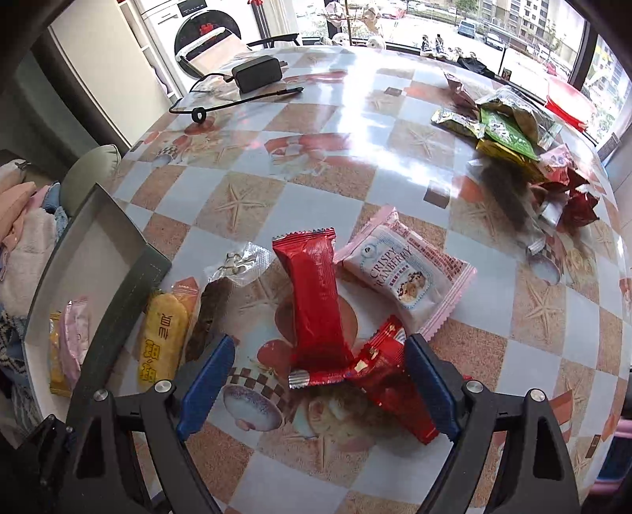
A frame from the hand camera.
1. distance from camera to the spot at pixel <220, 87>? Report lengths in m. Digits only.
0.305
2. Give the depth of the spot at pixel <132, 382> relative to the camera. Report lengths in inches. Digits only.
5.7
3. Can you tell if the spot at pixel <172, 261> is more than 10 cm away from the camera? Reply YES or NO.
YES
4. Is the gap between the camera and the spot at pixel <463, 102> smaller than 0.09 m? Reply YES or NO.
NO
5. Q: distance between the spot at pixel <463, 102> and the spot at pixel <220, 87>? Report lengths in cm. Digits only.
37.5
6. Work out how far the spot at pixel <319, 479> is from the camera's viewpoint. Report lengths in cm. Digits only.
11.0
